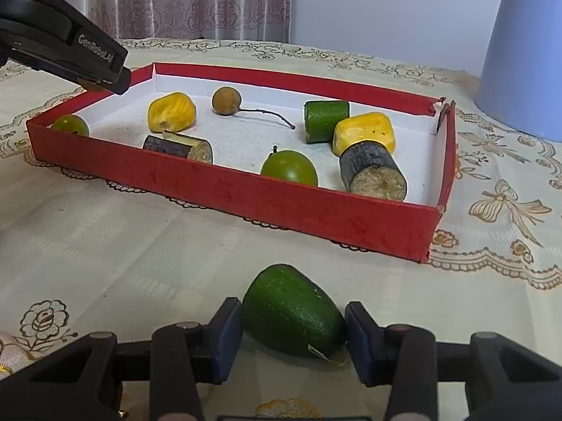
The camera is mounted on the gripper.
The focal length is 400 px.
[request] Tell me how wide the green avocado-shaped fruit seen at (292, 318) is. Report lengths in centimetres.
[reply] Something like 4.1 centimetres.
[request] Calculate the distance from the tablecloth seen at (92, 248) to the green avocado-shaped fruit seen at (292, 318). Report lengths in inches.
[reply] Close to 5.1 inches.
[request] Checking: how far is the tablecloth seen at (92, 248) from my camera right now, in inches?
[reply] Roughly 7.9 inches.
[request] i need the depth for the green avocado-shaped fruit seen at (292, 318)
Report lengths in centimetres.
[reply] The camera is 14.1 centimetres from the green avocado-shaped fruit seen at (292, 318).
